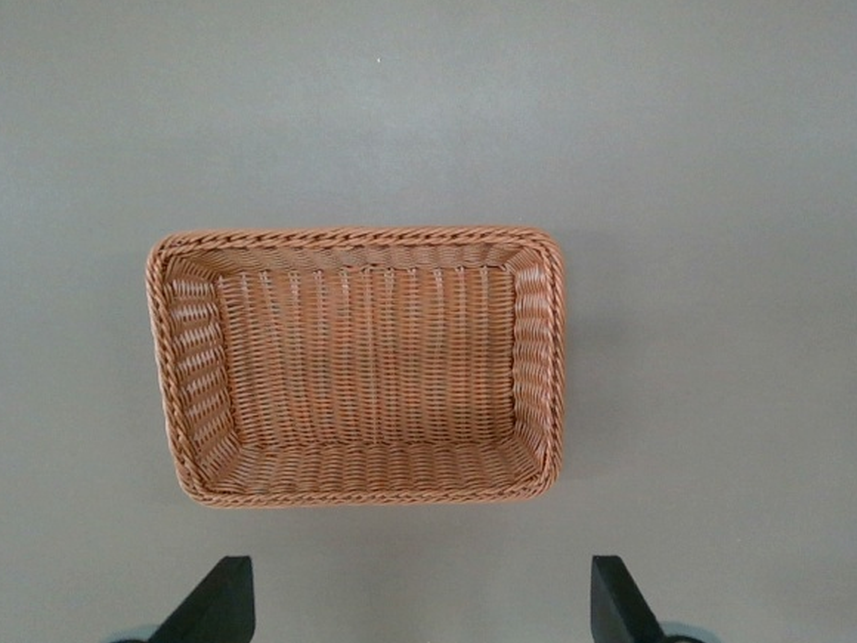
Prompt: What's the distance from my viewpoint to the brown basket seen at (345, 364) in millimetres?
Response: 544 mm.

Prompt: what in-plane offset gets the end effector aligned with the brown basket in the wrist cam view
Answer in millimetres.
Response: Left: 99 mm / up: 17 mm.

